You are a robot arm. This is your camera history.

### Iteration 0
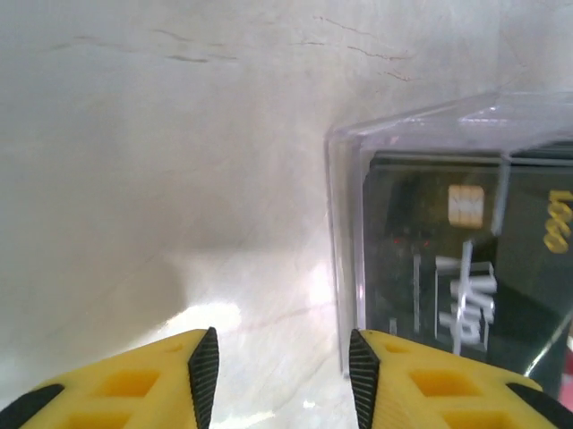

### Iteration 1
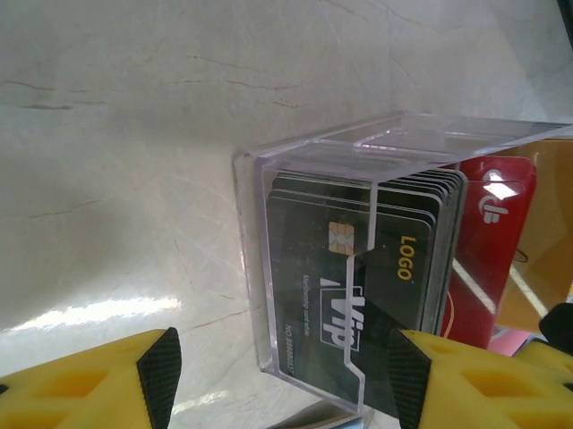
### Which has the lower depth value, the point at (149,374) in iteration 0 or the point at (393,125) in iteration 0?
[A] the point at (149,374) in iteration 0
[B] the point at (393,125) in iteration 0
A


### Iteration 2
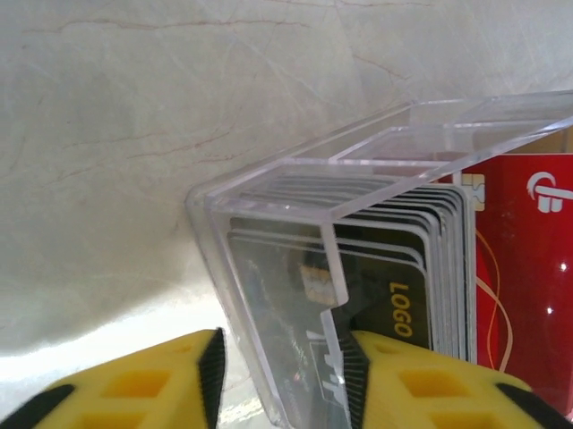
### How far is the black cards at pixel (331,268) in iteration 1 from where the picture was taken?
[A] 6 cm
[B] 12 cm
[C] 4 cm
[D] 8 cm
B

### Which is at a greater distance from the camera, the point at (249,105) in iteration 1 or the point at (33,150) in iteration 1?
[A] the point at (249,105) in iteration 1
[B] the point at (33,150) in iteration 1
A

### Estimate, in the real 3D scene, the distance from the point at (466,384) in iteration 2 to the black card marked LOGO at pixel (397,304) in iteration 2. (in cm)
2 cm

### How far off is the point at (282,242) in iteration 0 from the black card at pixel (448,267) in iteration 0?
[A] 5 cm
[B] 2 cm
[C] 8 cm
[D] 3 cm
A

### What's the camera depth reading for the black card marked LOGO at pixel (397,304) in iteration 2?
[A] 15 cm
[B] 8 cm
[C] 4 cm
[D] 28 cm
B

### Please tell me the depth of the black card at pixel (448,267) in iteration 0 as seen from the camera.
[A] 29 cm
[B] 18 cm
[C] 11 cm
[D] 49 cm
C

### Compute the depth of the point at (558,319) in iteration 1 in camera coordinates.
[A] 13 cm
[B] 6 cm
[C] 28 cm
A

